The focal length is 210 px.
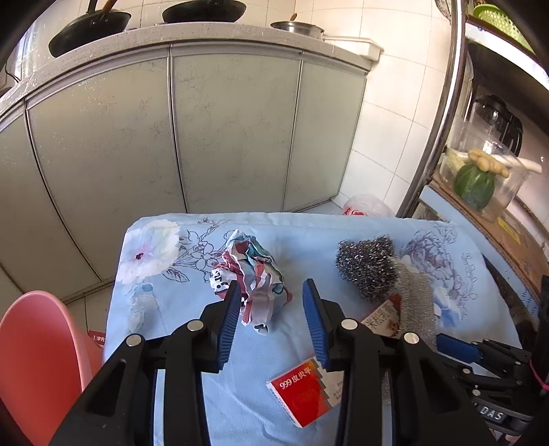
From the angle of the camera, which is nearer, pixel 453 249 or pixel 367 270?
pixel 367 270

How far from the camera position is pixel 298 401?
102 mm

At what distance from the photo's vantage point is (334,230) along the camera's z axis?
24.1 centimetres

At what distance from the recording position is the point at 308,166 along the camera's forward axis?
0.843 meters

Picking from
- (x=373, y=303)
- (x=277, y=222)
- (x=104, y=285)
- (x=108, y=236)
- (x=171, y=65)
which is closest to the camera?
(x=373, y=303)

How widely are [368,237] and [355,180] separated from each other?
2.789 feet

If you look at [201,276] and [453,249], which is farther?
[453,249]

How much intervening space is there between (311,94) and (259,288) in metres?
0.718

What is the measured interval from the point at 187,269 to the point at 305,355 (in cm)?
13.0

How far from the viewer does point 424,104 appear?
1.744ft

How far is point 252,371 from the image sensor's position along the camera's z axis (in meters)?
0.135

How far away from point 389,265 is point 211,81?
557 mm

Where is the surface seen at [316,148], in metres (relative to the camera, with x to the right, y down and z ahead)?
(0.177, -0.345, 0.803)

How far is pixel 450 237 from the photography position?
0.251m

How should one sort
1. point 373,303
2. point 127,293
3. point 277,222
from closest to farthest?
1. point 127,293
2. point 373,303
3. point 277,222

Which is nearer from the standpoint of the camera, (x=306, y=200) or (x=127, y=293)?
(x=127, y=293)

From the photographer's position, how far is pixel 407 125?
0.641 m

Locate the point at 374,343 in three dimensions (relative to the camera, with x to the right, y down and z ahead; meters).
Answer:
(0.037, 0.041, 0.064)

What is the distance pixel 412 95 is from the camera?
1.824 feet

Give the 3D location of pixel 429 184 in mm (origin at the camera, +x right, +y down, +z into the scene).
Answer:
(324, -101, 343)

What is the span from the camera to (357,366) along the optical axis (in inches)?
2.13

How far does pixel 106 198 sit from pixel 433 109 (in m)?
1.114

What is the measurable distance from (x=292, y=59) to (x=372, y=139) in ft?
1.696
